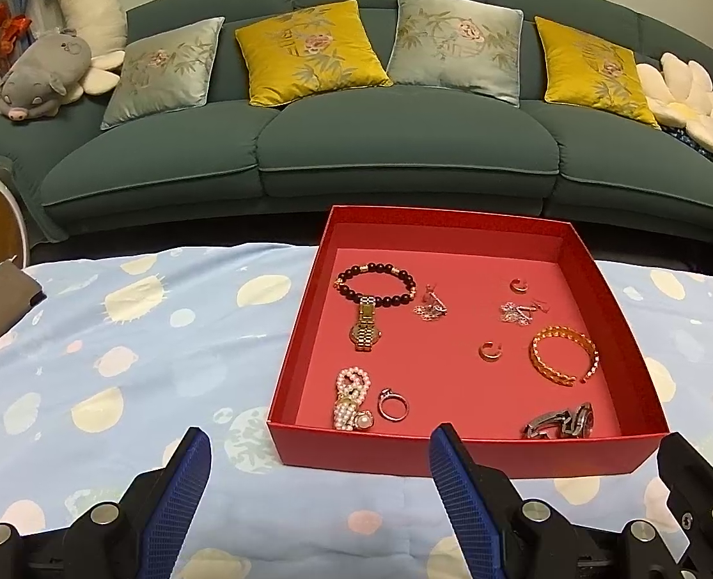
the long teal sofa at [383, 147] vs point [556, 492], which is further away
long teal sofa at [383, 147]
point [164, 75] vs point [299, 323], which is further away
point [164, 75]
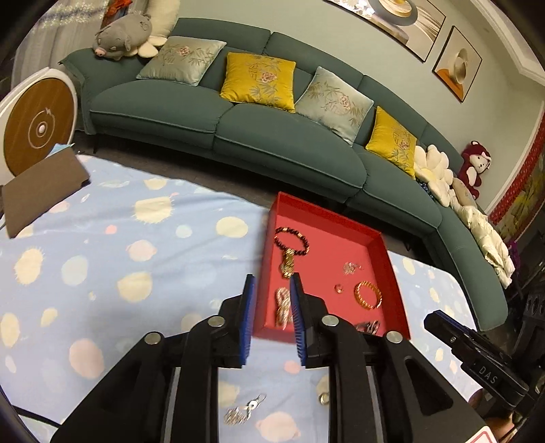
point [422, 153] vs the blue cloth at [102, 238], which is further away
point [422, 153]
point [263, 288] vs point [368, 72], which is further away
point [368, 72]
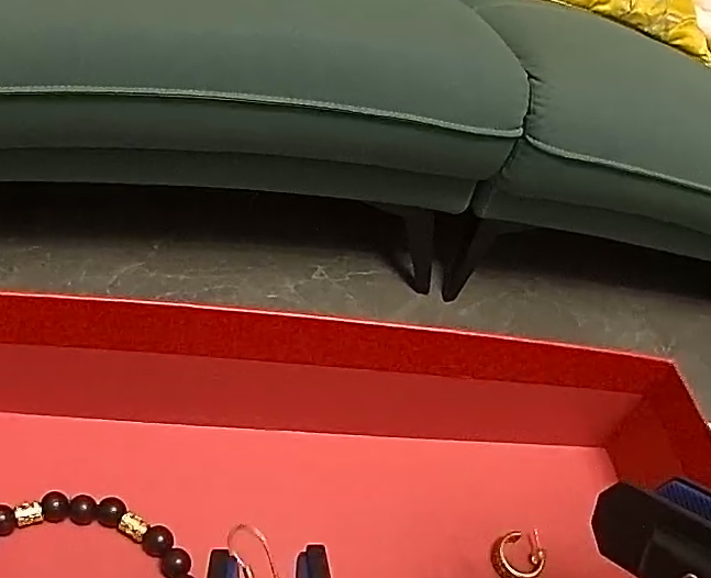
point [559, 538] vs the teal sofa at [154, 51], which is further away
teal sofa at [154, 51]
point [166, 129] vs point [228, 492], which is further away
point [166, 129]
